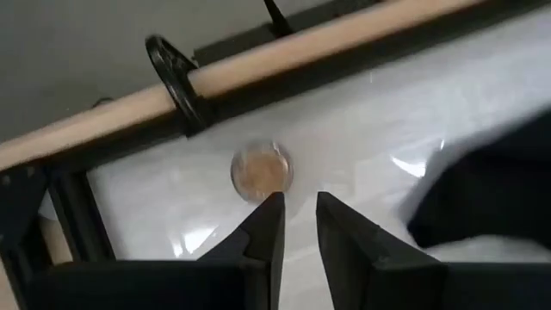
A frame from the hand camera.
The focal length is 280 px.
Question: Distance the end effector must still advance to draw even with the brownish jar seen at (x=261, y=170)?
[A] 3.2 centimeters
[B] 6.6 centimeters
Answer: [B] 6.6 centimeters

Question: The brownish jar seen at (x=261, y=170) sideways from the fingers: how far?
[A] 2.1 centimeters to the right
[B] 2.1 centimeters to the left
Answer: [B] 2.1 centimeters to the left

